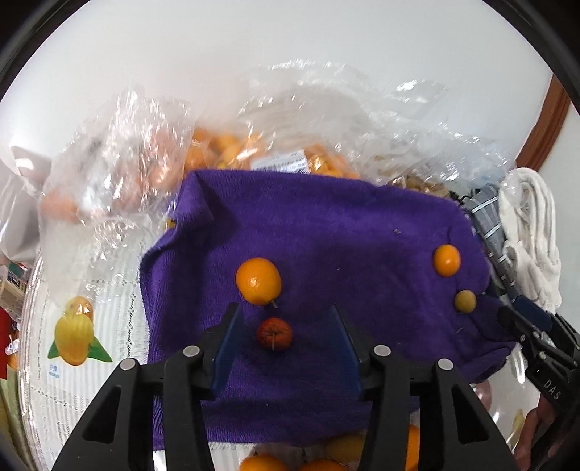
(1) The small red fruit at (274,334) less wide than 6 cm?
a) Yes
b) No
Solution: a
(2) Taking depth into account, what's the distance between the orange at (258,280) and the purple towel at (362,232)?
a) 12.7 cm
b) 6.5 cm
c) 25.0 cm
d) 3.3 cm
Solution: a
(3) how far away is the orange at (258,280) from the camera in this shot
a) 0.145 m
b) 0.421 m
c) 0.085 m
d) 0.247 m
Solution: a
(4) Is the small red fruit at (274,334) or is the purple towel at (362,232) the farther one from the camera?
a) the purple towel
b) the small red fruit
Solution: a
